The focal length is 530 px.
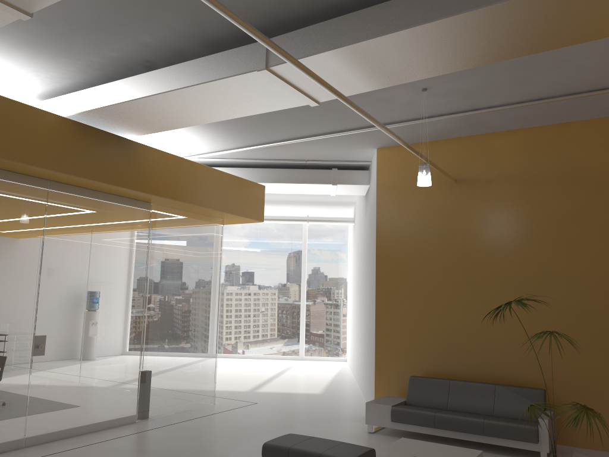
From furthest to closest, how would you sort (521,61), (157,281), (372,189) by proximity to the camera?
(372,189)
(157,281)
(521,61)

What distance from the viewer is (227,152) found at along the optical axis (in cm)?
949

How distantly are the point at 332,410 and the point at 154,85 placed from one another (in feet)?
19.8

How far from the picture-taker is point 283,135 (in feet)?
28.2

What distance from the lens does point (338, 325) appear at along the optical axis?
658 inches

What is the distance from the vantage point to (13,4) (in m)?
4.20

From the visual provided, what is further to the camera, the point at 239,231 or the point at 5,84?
the point at 239,231

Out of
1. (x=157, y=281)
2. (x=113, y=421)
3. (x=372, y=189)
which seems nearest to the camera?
(x=113, y=421)

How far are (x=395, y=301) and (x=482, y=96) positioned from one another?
11.6ft

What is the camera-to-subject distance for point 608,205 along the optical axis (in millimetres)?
7216

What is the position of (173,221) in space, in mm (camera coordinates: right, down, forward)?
(-2139, -112, 8604)

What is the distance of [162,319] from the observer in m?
8.29

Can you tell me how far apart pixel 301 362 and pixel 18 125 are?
1185 centimetres

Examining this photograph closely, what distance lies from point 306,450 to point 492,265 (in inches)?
169

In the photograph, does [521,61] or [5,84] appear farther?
[5,84]

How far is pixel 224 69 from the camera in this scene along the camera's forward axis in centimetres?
529

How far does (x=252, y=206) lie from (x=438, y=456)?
5333 millimetres

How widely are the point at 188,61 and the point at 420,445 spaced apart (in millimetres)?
5157

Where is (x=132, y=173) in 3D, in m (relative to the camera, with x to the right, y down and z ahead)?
(-2.39, -0.76, 7.31)

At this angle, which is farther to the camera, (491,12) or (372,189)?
(372,189)

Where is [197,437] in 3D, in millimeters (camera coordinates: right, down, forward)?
(-1433, 2783, 7042)

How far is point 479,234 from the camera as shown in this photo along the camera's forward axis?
318 inches

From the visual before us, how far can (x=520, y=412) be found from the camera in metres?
7.00
